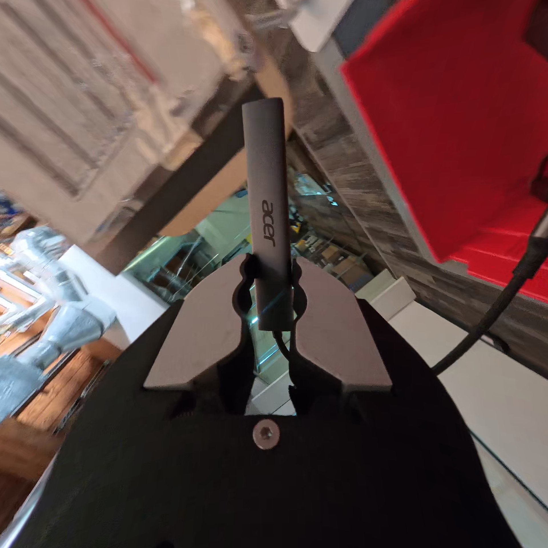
(1) From this vantage point, how far off is the red bin at x=459, y=118?
Solution: 192 millimeters.
(2) How much distance separates the camera from the slim grey hub at x=267, y=189?
Solution: 122 millimeters.
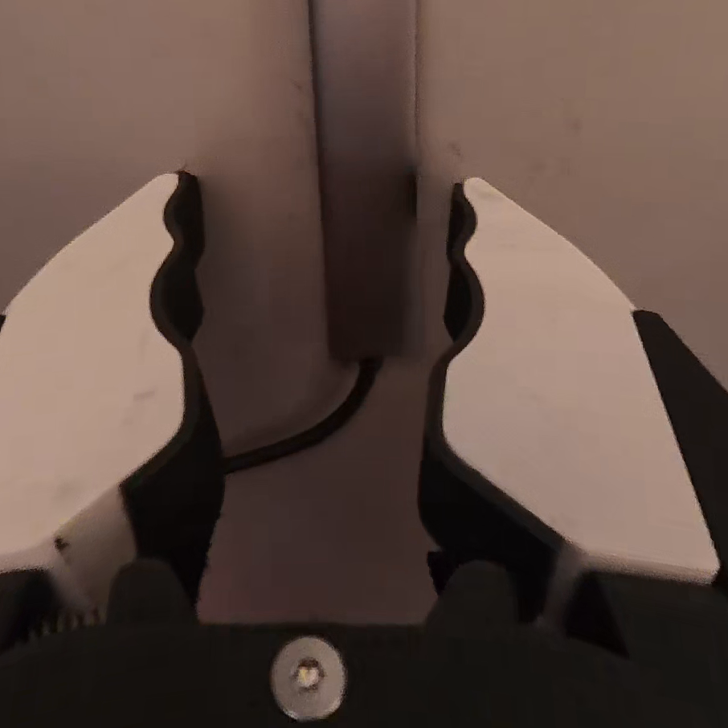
(3) From this vantage point, how far off is the surface at x=254, y=637?
Solution: 58 millimeters.
(4) How much distance separates the camera from the surface at x=582, y=147?
Solution: 140 millimeters.
